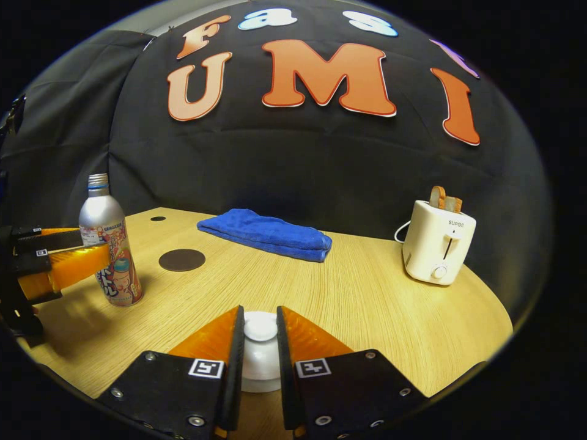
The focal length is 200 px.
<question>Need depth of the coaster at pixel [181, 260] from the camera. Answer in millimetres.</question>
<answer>About 333 mm</answer>
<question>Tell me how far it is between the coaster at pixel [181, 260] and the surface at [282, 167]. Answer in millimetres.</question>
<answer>About 360 mm</answer>
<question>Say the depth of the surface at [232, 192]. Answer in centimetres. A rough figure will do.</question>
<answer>About 57 cm</answer>
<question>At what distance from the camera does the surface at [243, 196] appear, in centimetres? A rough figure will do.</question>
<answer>About 57 cm</answer>
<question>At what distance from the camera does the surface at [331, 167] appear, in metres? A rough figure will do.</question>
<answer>About 0.47 m</answer>
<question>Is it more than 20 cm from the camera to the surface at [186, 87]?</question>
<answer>Yep</answer>
